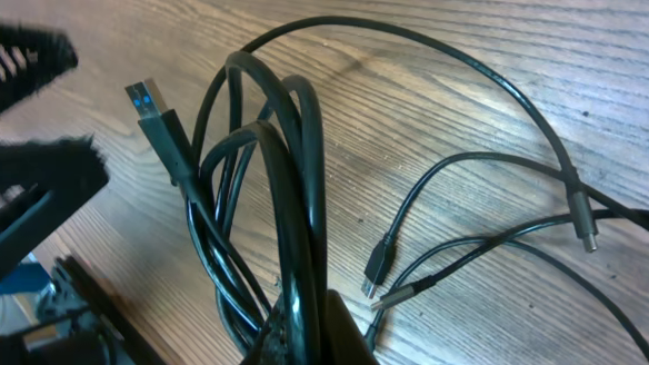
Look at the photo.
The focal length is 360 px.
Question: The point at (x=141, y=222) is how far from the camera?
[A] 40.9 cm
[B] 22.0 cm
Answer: A

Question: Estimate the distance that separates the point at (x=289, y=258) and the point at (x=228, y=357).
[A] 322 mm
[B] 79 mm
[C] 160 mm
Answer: A

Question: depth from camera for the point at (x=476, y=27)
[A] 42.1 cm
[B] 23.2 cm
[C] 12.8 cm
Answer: B

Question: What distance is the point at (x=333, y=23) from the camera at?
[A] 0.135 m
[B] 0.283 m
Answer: B

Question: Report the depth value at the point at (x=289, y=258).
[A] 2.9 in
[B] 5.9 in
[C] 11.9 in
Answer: A

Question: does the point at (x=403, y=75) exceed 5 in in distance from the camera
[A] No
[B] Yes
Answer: B

